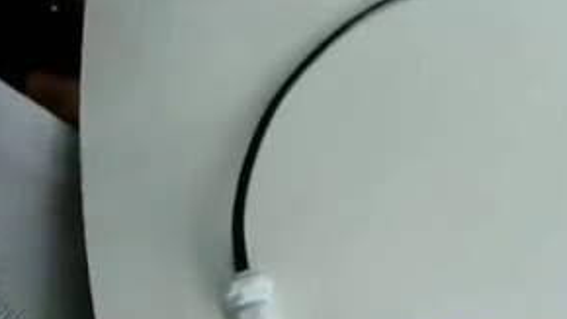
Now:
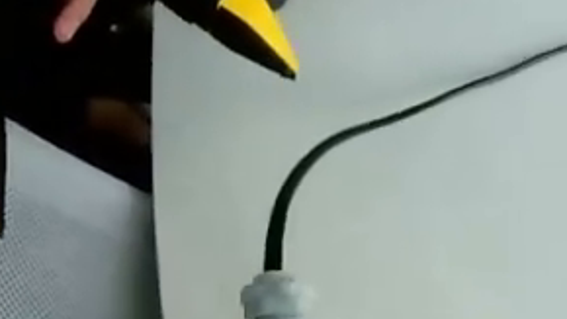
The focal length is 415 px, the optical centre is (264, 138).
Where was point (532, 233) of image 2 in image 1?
[494, 118]
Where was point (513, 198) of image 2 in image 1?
[467, 88]
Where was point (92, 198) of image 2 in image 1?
[21, 124]
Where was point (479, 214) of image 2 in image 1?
[433, 102]
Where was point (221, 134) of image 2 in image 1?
[153, 58]
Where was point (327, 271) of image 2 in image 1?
[271, 167]
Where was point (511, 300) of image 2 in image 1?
[486, 181]
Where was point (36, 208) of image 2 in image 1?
out of view
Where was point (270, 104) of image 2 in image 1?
[203, 29]
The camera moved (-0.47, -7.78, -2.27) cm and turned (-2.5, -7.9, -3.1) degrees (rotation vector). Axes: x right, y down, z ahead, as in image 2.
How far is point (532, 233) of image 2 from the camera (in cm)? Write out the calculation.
Match in image 1: (494, 118)
Lens distortion: too large to triangulate
Estimated depth: about 23.1 cm
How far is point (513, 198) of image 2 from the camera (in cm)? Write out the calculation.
Match in image 1: (467, 88)
Lens distortion: too large to triangulate
Estimated depth: about 25.0 cm
